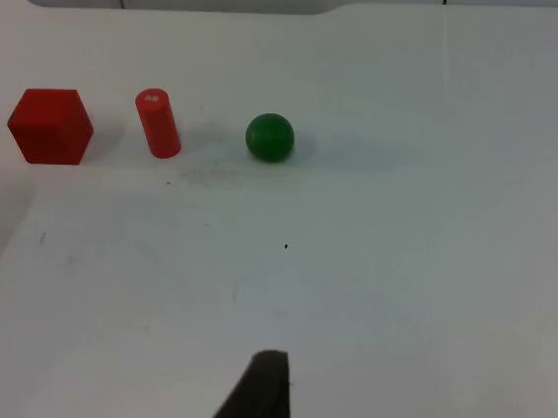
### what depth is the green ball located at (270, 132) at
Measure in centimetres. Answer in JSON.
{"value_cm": 53.1}

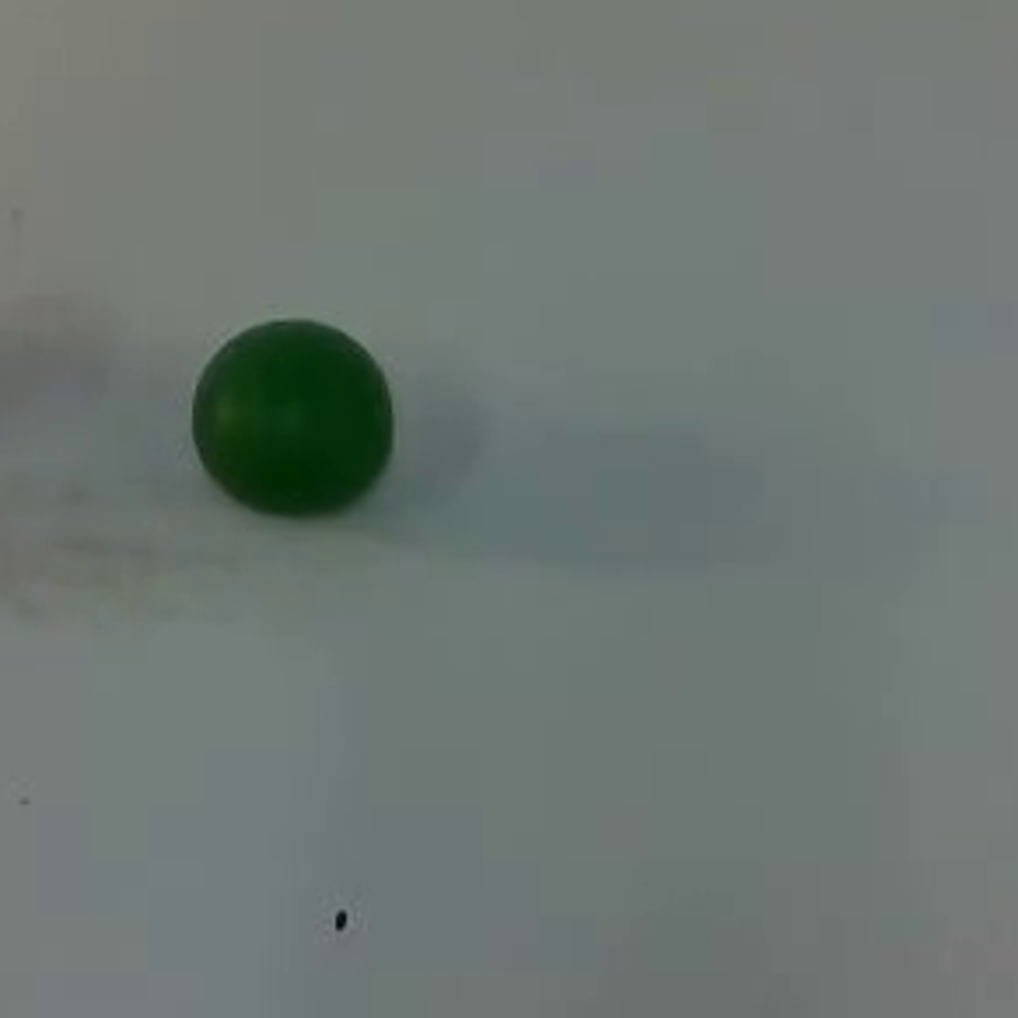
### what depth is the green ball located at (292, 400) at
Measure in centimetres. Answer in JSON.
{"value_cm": 45.5}

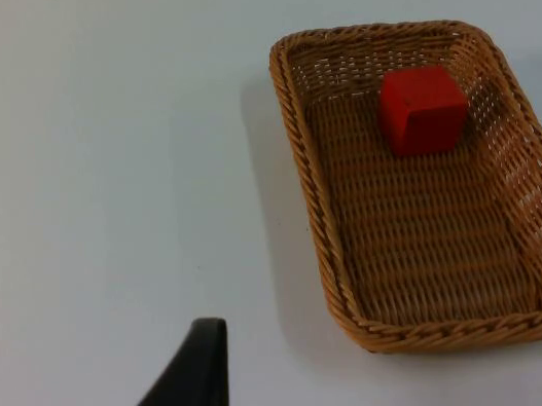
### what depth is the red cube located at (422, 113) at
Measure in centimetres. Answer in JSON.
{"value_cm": 47.6}

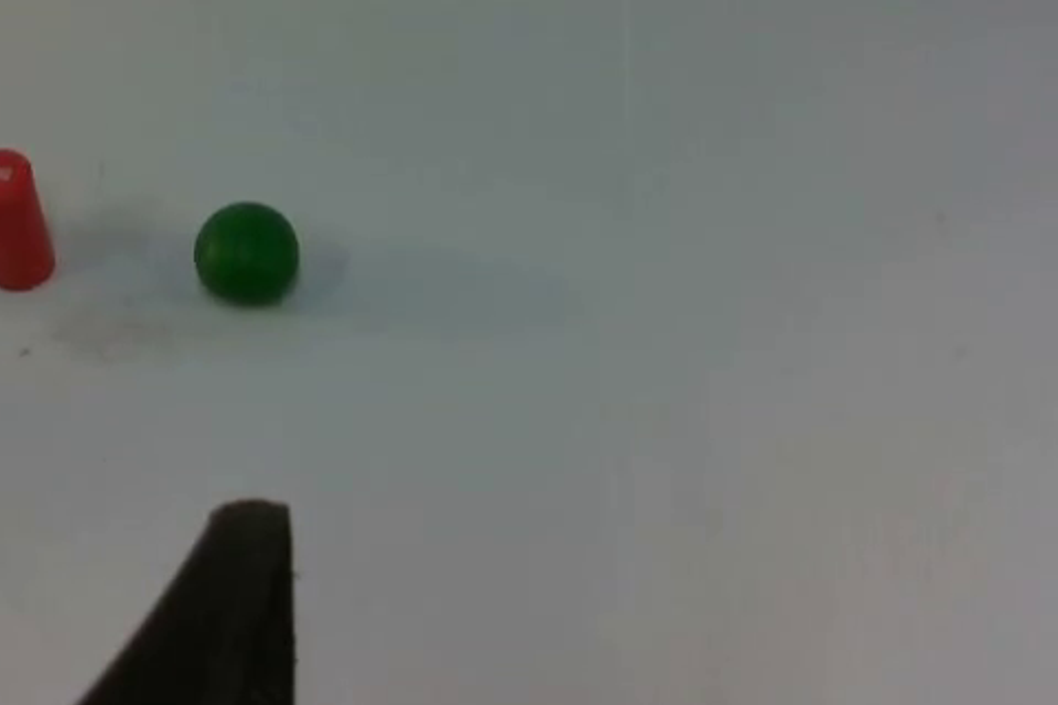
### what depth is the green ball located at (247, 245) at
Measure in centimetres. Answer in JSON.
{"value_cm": 55.1}

